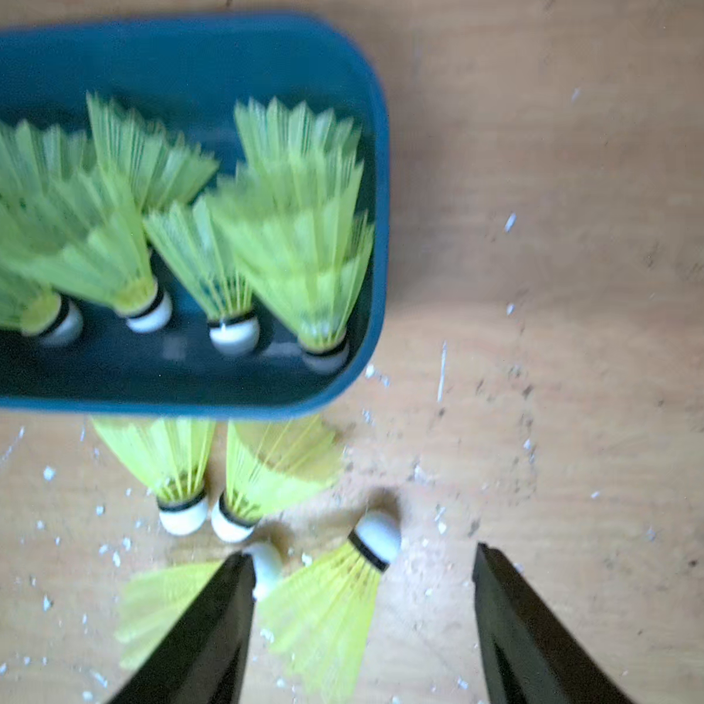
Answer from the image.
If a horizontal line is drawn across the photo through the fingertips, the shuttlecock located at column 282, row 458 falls above it.
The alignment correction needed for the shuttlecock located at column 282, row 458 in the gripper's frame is 3.5 centimeters to the left and 4.6 centimeters down.
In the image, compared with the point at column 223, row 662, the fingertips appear higher.
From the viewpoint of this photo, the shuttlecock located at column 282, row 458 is 19.8 centimeters away.
